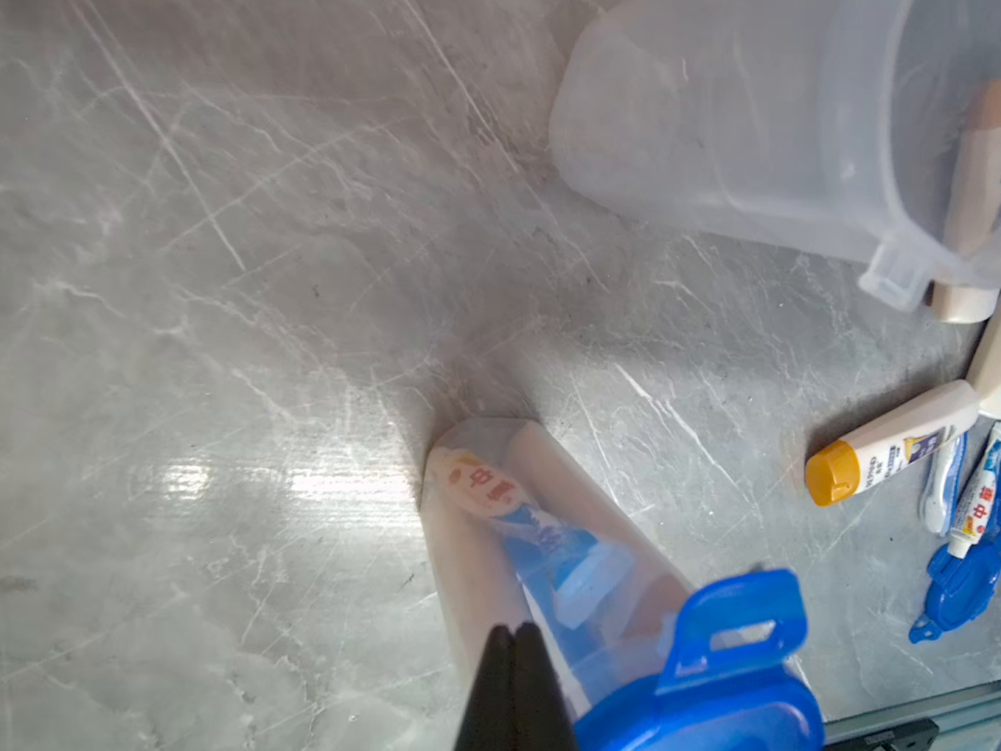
**Next: overall length of the bottle at (x=889, y=444). No need to be exact.**
About 12 cm.

**What does the bottle at (x=889, y=444) measure across? No need to be exact.**
roughly 3 cm

**Estimate the camera's range to the blue lid at (x=702, y=741). No need to be exact.**
It's 10 cm away.

**How far back from the lens is the bottle at (x=889, y=444)? No need to be exact.**
It's roughly 30 cm from the lens.

**What's the depth of the toothpaste tube at (x=972, y=514) in this frame? No need to be exact.**
Close to 39 cm.

